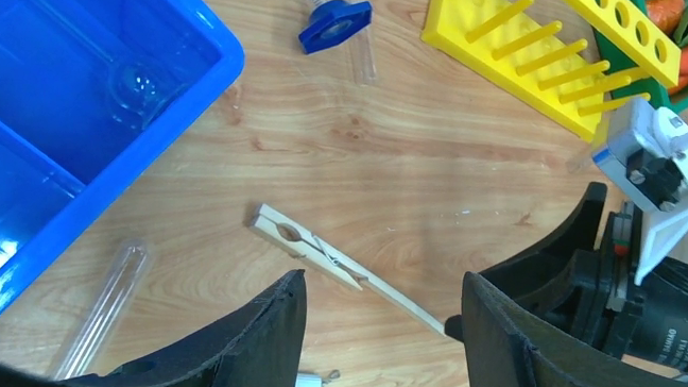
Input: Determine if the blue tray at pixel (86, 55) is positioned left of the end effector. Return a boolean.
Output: true
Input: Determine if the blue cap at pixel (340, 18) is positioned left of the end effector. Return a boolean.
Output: true
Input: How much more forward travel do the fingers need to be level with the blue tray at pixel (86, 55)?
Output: 14.8 cm
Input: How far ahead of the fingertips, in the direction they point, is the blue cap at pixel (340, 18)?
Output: 20.3 cm
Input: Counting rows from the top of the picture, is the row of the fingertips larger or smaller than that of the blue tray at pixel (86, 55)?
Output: larger
